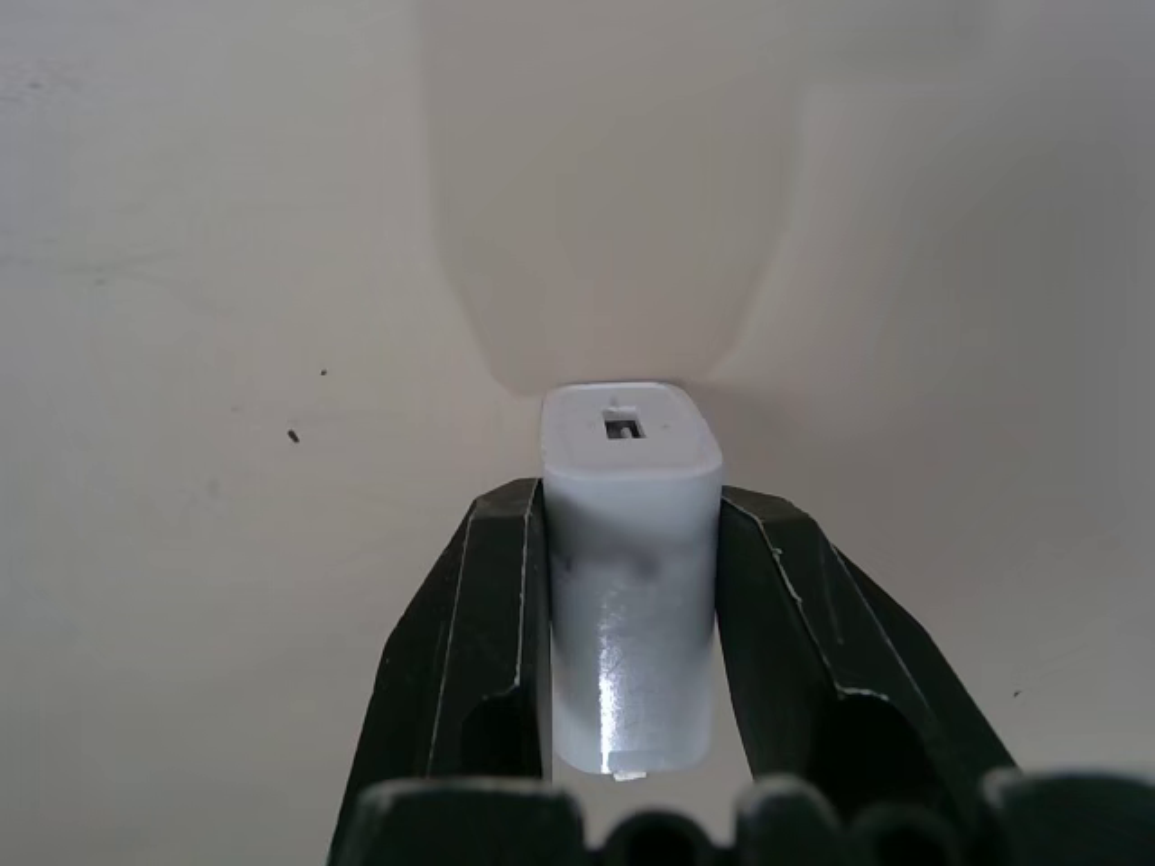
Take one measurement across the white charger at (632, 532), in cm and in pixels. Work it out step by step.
Real size ≈ 5.4 cm
Edges: (632, 383), (632, 778)
Size in pixels = 778 - 383 = 395 px
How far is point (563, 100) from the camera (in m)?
0.103
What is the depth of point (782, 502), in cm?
8.6
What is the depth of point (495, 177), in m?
0.107
